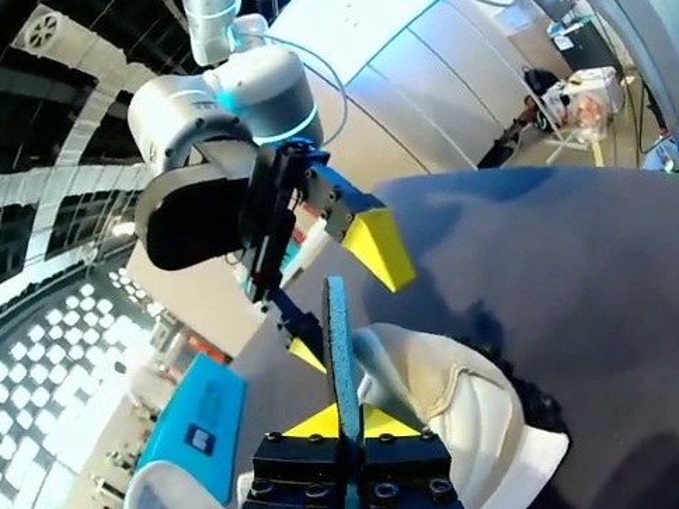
Input: From where this photo was taken, how far away is the point at (408, 58)? Answer in cm.
Output: 183.9 cm
Input: The point at (566, 337) — depth? Answer in cm.
Output: 14.5 cm
Input: How much farther than the point at (369, 498) is the point at (574, 136) from the camera? Answer in cm.
Output: 131.4 cm
Input: Kindly provide the distance between the point at (408, 58) and the point at (148, 194). Answer in cm.
Output: 231.2 cm
Input: Quick one: depth of the point at (148, 194)? Answer in cm.
Output: 15.2 cm
Input: Is the point at (494, 356) or the point at (213, 98) the nearer one?
Output: The point at (494, 356)
Input: Please give distance of the point at (574, 136) from the point at (494, 356). Answer in cm.
Output: 203.3 cm
